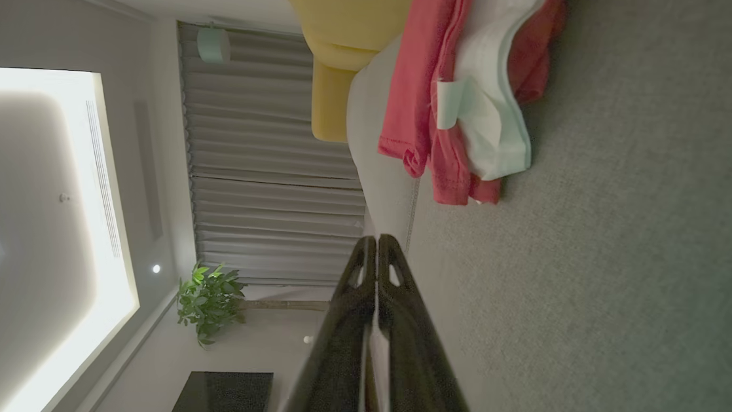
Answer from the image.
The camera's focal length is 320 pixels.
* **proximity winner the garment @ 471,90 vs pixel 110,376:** The garment @ 471,90.
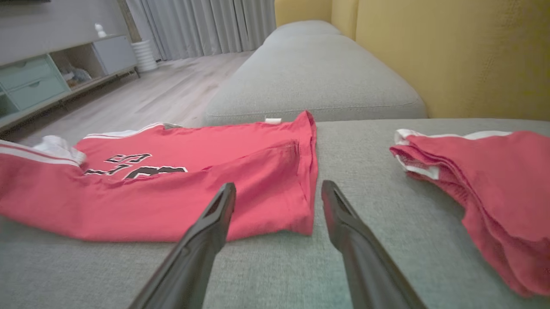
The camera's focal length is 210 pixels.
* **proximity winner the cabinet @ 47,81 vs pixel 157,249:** Pixel 157,249.
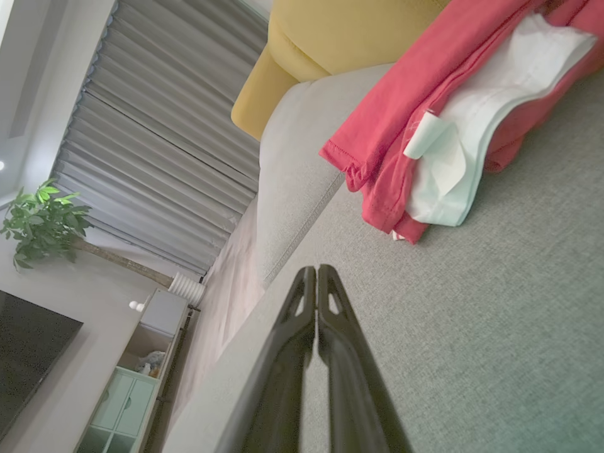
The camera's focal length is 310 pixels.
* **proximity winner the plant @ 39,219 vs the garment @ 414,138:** The garment.
